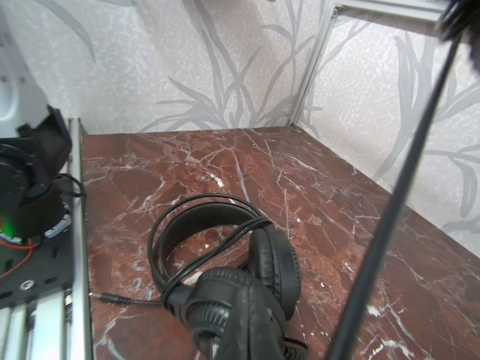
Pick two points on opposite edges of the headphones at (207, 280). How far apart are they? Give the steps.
Real size ≈ 16.0 cm
Opposite edges: (155, 285), (300, 272)
Size in the image = √((300 − 155)² + (285 − 272)²) = 146 px
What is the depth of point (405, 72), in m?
0.56
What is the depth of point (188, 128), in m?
0.67
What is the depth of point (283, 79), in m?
0.76
